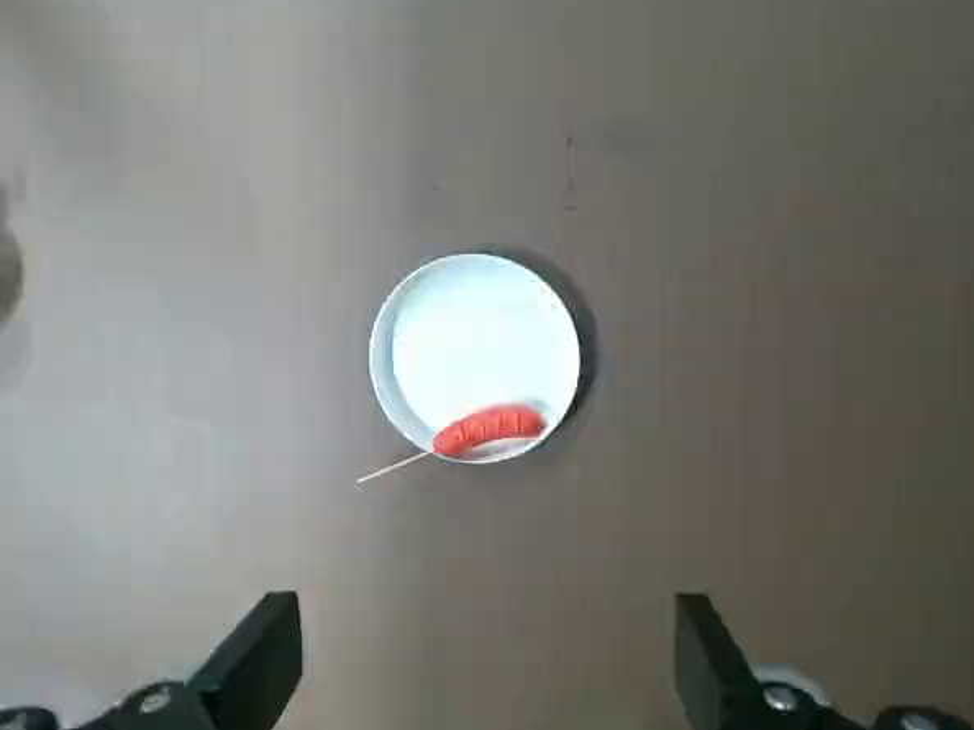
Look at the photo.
- Determine if the plate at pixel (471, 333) is positioned left of the end effector. True or false?
- True.
- What's the straight-line gap from fingertip to the thin stick? Answer in m.
- approx 0.444m
- vertical offset, wrist-cam image, gripper line to the plate
Answer in m.
- Jog 0.045m up.
- How far forward must the end effector still travel before its fingertips draw even with the plate? Answer in m.
- The plate: 0.420m.
